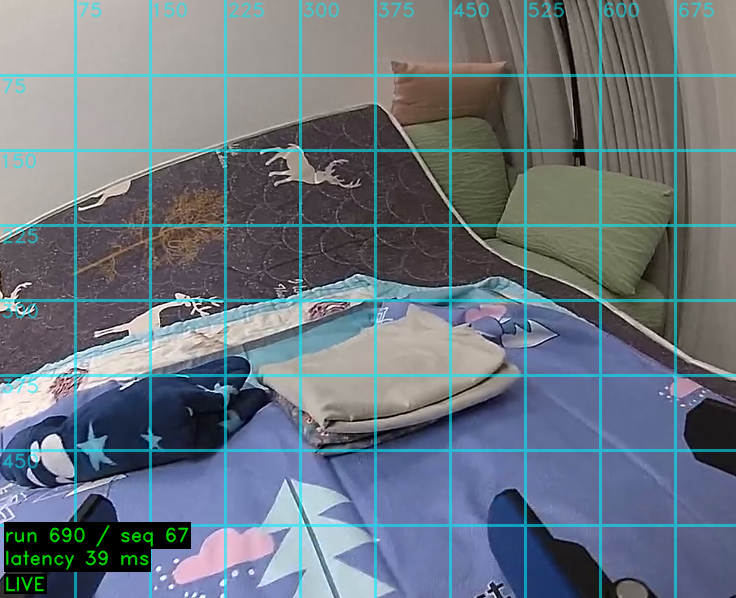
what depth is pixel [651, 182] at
944 millimetres
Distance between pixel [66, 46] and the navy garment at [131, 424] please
1367 millimetres
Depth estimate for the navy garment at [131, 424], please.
441 millimetres
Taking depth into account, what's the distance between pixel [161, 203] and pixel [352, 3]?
960 millimetres
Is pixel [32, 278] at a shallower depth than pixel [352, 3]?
yes
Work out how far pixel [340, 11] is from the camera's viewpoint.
1392 millimetres
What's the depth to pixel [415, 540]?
317 millimetres
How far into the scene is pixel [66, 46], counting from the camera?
1106 millimetres
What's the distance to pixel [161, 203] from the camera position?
1198 millimetres
